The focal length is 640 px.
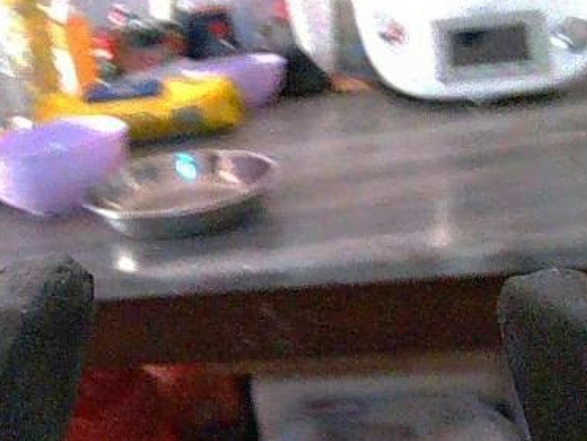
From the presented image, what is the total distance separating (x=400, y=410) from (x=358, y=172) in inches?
20.14

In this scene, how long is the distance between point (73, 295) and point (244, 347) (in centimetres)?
39.2

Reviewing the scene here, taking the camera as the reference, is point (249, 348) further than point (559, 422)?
Yes

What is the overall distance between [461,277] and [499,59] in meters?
0.421

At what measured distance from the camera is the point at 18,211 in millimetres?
567

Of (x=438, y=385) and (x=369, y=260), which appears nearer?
(x=369, y=260)

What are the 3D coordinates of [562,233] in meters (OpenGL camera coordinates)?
(0.167, -0.009, -0.413)

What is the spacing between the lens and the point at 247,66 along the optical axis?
87.3cm

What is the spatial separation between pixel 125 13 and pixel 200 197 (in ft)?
1.639

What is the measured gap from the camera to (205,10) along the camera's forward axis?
0.965m

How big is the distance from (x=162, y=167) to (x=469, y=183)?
25.8cm

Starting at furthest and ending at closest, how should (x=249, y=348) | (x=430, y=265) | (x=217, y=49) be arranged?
(x=217, y=49), (x=249, y=348), (x=430, y=265)

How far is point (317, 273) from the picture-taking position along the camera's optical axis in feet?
1.345

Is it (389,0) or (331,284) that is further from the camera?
(389,0)

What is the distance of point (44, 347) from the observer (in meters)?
0.078

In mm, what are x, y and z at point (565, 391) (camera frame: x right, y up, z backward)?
(36, -23, -86)

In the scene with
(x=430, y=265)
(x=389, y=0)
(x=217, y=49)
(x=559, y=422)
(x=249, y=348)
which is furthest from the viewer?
(x=217, y=49)

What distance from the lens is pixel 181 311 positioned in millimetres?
442

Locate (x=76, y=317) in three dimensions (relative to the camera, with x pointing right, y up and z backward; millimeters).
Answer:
(-32, -14, -91)

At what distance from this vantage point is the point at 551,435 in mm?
91

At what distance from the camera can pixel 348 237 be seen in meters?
0.441

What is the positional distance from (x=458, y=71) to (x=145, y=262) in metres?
0.467

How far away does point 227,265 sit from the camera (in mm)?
420
